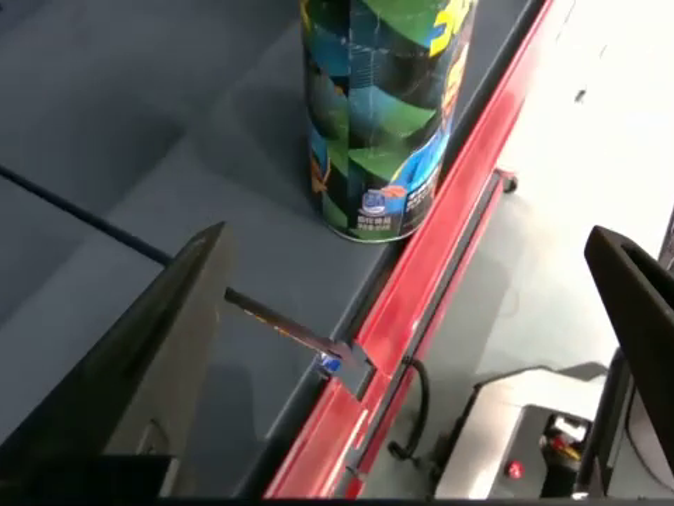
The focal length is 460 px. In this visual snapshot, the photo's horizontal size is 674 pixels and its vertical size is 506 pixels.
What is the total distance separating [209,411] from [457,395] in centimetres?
100.2

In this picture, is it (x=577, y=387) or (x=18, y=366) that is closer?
(x=18, y=366)

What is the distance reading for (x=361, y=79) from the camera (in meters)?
0.154

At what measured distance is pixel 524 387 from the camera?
91.1 centimetres

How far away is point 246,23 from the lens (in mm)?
329

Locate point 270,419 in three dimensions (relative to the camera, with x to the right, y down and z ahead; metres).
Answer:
(-0.028, 0.072, 0.201)

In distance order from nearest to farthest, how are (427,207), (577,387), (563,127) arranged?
(427,207)
(577,387)
(563,127)

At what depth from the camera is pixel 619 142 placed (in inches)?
61.35

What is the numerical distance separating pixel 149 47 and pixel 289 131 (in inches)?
4.66

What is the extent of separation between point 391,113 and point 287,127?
131 mm

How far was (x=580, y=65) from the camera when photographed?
1.756 metres

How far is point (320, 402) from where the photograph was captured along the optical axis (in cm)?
20.6

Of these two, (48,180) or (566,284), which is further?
(566,284)

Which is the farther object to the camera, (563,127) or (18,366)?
(563,127)

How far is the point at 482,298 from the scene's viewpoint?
1.228 metres

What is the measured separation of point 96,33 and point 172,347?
12.16 inches

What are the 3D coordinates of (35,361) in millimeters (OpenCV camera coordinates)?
(-132, 48, 217)

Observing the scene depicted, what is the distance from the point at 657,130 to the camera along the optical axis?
158.4cm

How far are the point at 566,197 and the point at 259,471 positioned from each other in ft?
4.852

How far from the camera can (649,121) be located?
160.3cm

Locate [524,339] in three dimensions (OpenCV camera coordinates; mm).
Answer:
(494, 228, 1174)

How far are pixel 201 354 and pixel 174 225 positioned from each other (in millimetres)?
157

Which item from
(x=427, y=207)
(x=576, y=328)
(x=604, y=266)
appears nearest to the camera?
(x=604, y=266)
